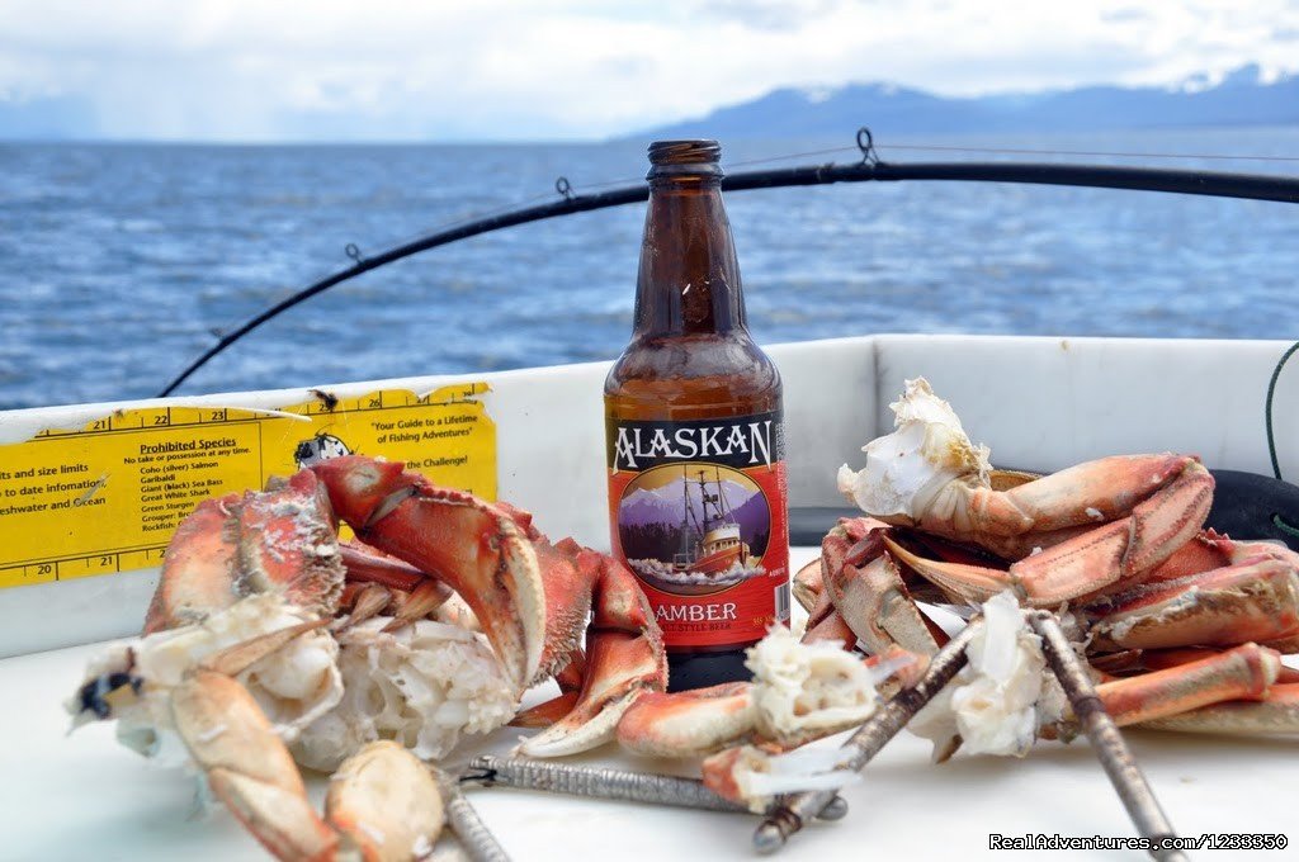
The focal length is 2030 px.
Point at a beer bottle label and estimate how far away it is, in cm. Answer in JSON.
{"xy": [703, 525], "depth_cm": 75.6}
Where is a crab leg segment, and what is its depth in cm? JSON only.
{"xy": [1090, 546], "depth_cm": 72.8}
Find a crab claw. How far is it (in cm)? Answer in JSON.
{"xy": [449, 549], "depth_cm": 70.3}
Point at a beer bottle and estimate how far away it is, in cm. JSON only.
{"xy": [698, 432], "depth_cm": 75.3}
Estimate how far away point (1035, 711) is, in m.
0.69
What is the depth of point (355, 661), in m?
0.70
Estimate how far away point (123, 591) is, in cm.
92.6
